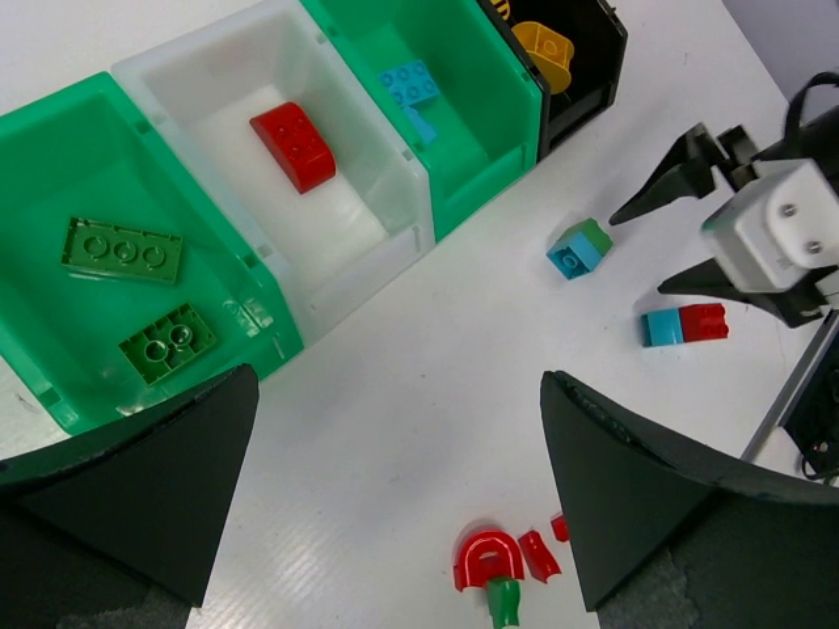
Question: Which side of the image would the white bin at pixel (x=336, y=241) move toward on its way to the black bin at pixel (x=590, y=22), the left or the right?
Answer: right

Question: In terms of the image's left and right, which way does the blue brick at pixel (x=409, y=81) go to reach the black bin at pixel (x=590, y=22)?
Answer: right

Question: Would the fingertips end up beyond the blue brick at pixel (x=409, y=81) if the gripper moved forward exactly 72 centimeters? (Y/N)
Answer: Y

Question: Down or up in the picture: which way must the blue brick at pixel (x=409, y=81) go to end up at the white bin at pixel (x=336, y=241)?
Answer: down

